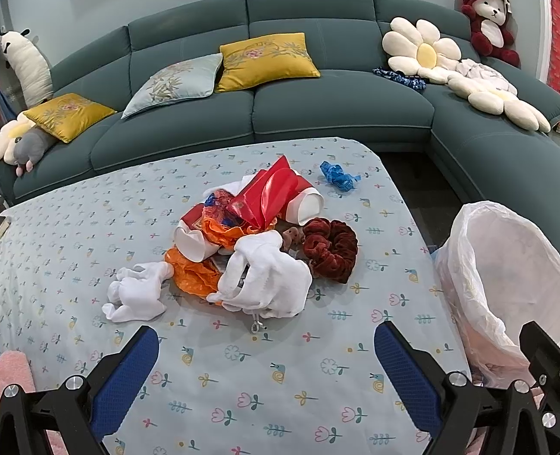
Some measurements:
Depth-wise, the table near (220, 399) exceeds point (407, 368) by 13.2 centimeters.
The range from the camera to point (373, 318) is 25.8 centimeters.
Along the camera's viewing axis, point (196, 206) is 33.9 centimeters out.
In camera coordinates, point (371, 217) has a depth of 36.1 centimeters.
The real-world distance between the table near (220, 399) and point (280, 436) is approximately 6.8 centimeters.
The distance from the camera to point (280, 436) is 18.2 centimeters.
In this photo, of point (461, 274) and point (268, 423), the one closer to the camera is point (268, 423).
